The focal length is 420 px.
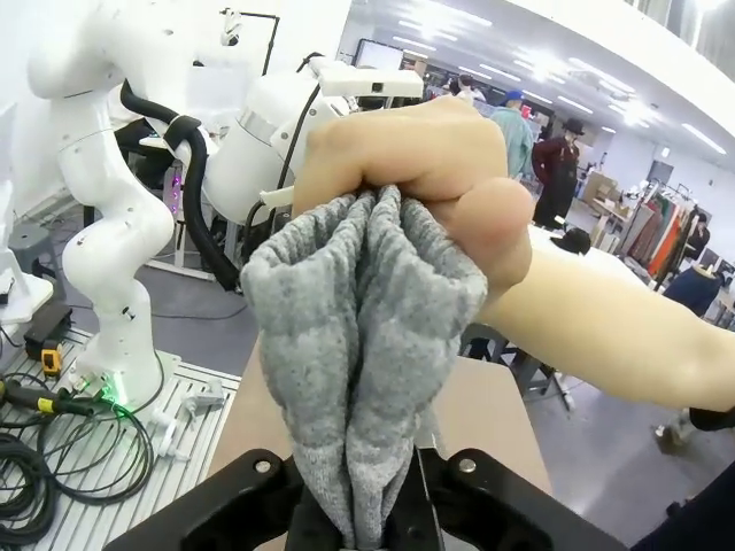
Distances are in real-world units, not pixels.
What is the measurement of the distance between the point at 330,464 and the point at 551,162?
13.456ft

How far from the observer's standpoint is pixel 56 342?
0.748 metres

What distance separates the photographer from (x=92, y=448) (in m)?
0.627

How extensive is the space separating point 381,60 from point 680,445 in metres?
6.994

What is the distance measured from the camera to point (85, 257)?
21.25 inches

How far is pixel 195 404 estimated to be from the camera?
0.795m

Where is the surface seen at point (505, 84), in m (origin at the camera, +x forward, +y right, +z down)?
(5.732, 2.168, -3.201)

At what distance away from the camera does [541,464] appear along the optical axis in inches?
27.76

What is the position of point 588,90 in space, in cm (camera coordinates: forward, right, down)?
(521.0, 336.8, -302.9)

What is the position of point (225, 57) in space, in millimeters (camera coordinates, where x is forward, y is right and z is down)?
(2128, -846, -1382)

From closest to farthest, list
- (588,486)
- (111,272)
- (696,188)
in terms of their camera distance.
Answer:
(111,272)
(588,486)
(696,188)

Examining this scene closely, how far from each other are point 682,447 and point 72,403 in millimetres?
3251

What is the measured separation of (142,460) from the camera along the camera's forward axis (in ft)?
2.128

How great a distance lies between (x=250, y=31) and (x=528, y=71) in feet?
16.536

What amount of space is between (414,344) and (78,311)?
8.085 ft

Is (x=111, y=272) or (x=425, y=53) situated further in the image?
(x=425, y=53)

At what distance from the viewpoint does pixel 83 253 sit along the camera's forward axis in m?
0.540

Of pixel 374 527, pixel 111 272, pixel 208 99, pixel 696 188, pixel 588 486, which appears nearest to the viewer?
pixel 374 527

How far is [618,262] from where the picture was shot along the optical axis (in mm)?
2250

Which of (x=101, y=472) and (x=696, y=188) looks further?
(x=696, y=188)

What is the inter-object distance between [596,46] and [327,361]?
16.022 feet

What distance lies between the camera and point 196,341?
2.057 metres

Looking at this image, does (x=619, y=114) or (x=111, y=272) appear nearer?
(x=111, y=272)
